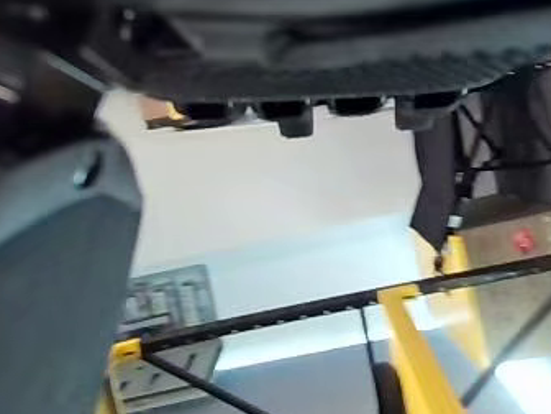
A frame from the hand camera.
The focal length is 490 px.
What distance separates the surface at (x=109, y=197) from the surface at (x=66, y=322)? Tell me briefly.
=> About 1.6 cm, straight-line.
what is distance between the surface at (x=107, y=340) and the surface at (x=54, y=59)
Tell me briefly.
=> roughly 4.3 cm
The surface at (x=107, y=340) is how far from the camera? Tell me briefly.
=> I'd estimate 7.7 cm.
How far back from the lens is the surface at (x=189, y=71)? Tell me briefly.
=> 6.6 cm or so.
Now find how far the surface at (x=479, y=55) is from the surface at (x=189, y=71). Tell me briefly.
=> It comes to 3.7 cm.
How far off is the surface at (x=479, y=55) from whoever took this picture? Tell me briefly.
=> The surface at (x=479, y=55) sits about 6.3 cm away.
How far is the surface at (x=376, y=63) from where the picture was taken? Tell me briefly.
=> 6.5 cm or so.
